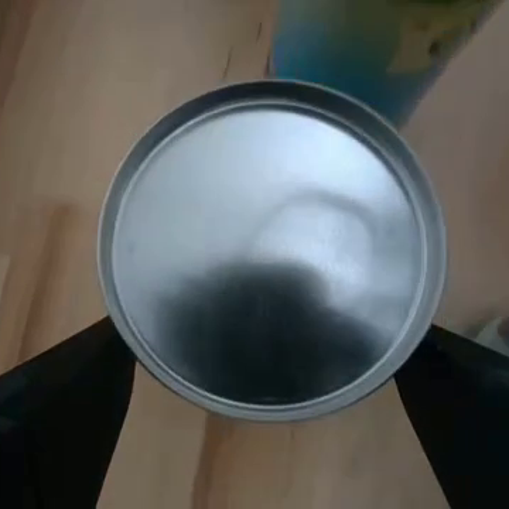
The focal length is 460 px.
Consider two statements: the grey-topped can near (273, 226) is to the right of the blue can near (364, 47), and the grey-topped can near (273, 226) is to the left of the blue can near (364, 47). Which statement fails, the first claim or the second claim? the first claim
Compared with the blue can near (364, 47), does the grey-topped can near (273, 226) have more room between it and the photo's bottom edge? no
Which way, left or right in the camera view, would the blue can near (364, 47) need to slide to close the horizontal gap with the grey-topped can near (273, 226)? left
